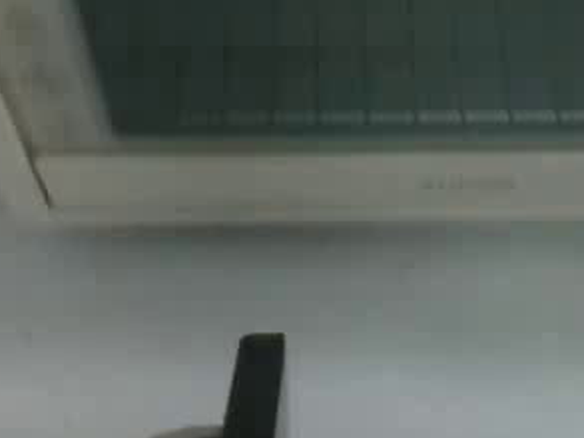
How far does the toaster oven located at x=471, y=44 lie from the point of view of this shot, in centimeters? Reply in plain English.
From where the picture was taken, the toaster oven located at x=471, y=44 is about 47 centimeters away.

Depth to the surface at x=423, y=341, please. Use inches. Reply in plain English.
The depth of the surface at x=423, y=341 is 22 inches.

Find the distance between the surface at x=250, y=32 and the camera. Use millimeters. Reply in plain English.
The distance from the camera to the surface at x=250, y=32 is 466 millimeters.

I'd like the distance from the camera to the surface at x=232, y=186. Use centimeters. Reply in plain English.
The surface at x=232, y=186 has a depth from the camera of 55 centimeters.

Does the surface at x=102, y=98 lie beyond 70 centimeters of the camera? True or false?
False.

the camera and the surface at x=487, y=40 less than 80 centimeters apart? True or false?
True.

